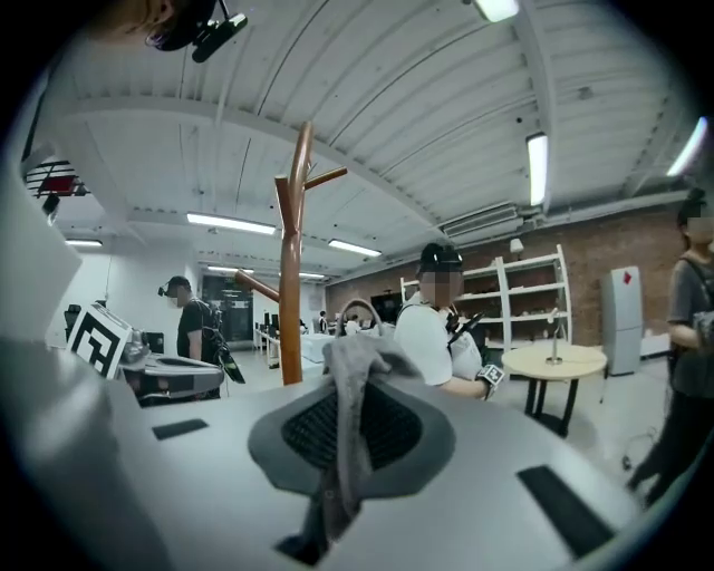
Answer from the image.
<question>Which is nearest the camera out of the coat stand at (292, 292) and the point at (497, 225)?</question>
<answer>the coat stand at (292, 292)</answer>
<question>What distance is the point at (310, 239) from the camera at in feet? Round it.</question>
<answer>~11 ft</answer>
<question>Which has the larger depth value, the point at (464, 196) or the point at (386, 319)?</question>
<answer>the point at (386, 319)</answer>
<question>How far is the point at (512, 302) from me, looking through this camera in feet? Round it.</question>
<answer>~8 ft</answer>
<question>What's the depth to the point at (394, 262) in feet? Round it.</question>
<answer>~15 ft</answer>
<question>Estimate depth: the point at (276, 211). Report lengths in feet. Round it.</question>
<answer>~8 ft</answer>
